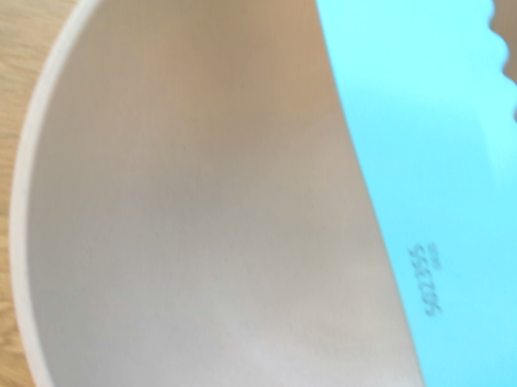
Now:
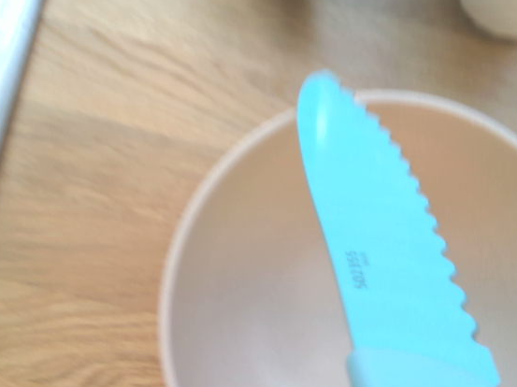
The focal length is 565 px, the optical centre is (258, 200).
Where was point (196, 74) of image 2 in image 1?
out of view
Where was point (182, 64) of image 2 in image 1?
out of view
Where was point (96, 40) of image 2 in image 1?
out of view
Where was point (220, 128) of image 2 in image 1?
out of view
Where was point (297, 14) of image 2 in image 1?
out of view
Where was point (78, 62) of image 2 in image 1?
out of view
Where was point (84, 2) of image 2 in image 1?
out of view
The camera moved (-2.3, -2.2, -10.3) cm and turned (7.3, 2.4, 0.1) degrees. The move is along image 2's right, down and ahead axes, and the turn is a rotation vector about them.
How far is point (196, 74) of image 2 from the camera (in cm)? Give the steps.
In image 1: out of view, so can't triangulate
Depth ≈ 32.0 cm
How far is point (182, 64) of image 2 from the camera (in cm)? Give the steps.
In image 1: out of view, so can't triangulate
Depth ≈ 32.0 cm
